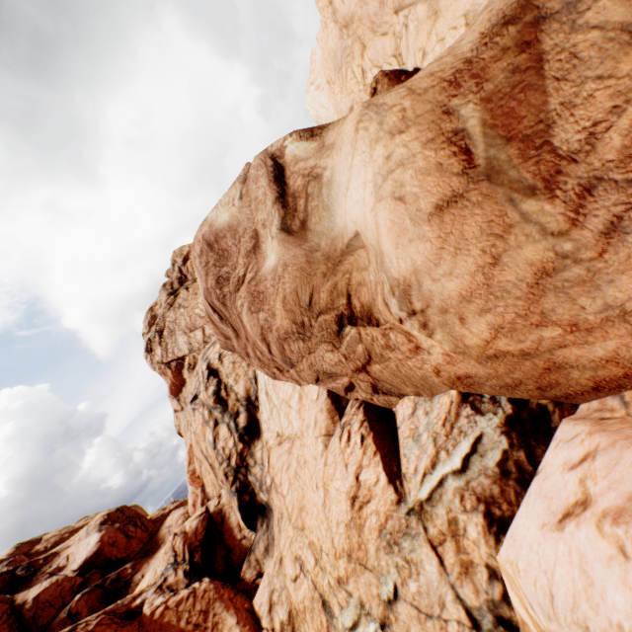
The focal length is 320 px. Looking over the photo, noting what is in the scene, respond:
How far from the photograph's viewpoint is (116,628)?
10.1m

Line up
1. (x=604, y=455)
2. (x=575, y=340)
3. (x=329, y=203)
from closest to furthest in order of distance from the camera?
1. (x=604, y=455)
2. (x=575, y=340)
3. (x=329, y=203)

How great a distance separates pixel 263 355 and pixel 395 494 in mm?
6862

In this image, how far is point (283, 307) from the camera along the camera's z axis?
9.88m

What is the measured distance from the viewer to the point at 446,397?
24.1 feet

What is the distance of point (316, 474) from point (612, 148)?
9454 millimetres

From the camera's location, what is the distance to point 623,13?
4613 millimetres

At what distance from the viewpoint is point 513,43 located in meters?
5.39

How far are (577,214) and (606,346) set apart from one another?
2261 mm

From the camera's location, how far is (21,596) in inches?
1446

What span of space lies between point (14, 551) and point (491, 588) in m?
76.5

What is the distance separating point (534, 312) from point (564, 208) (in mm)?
1698

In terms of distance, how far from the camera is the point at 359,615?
7219 millimetres

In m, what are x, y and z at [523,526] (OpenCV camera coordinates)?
(3.55, 3.60, 5.39)

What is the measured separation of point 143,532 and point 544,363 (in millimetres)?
62845

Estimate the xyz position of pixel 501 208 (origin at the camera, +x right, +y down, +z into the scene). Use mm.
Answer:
(2909, -1683, 4965)

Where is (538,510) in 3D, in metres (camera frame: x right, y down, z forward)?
(3.74, 3.26, 5.31)

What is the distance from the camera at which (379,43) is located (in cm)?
1184

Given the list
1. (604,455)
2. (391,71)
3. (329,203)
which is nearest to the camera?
(604,455)

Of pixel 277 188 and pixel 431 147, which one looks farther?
pixel 277 188

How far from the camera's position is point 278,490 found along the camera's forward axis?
1148 cm

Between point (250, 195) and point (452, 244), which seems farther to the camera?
point (250, 195)

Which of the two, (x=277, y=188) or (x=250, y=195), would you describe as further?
(x=250, y=195)
